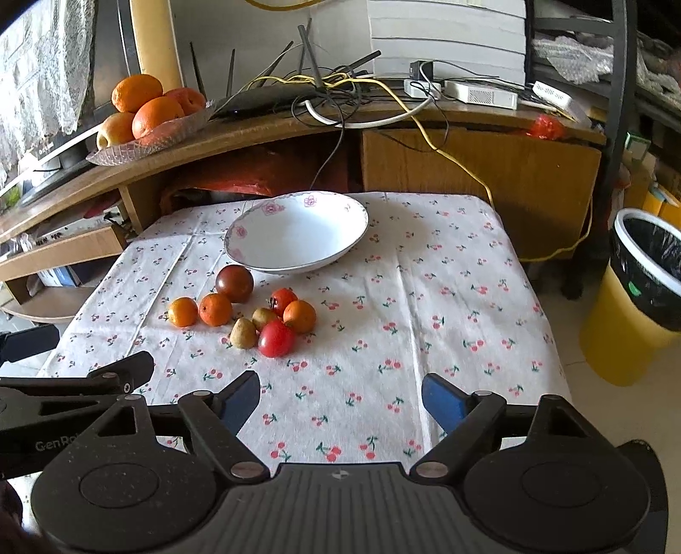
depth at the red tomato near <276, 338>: 267 mm
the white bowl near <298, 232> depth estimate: 415 mm
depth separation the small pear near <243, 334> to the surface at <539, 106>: 157 mm
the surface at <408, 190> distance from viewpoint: 462 mm
